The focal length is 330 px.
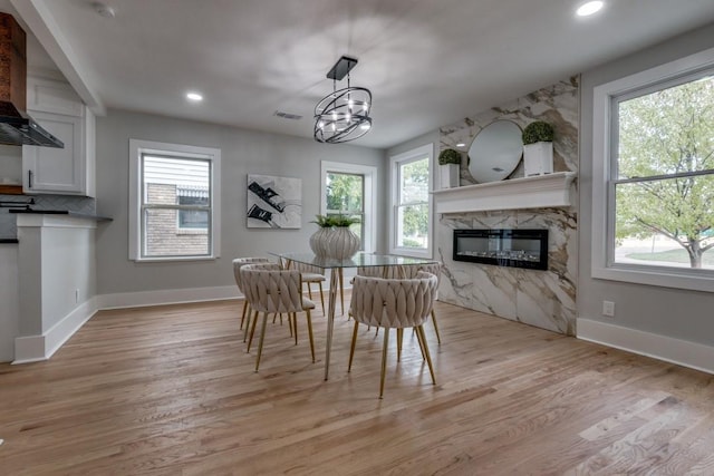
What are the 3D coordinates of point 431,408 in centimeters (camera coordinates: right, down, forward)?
(42, 97, 186)

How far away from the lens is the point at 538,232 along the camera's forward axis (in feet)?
11.5

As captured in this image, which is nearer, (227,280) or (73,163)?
(73,163)

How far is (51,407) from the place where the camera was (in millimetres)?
1848

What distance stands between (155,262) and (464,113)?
4507mm

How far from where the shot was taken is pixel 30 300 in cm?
246

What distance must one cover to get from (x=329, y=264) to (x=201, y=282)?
2983mm

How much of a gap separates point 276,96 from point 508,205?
114 inches

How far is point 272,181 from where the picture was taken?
16.5ft

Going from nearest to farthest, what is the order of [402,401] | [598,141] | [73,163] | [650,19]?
[402,401] → [650,19] → [598,141] → [73,163]

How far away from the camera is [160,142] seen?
436 cm

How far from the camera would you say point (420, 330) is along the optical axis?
87.3 inches

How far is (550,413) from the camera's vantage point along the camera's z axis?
72.3 inches

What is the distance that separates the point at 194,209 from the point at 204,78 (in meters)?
1.98

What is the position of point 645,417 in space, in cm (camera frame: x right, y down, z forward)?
(158, 99, 179)

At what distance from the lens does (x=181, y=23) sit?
7.84 ft

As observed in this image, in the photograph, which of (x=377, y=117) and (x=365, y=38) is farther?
(x=377, y=117)

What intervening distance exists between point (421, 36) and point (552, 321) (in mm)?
2976

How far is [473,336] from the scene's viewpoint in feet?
10.4

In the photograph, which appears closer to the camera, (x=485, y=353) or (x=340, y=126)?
(x=485, y=353)

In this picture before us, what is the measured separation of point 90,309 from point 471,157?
4971 millimetres

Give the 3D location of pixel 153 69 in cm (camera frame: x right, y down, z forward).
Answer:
(-192, -159, 309)

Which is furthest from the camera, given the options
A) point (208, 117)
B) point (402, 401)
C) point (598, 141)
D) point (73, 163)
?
point (208, 117)
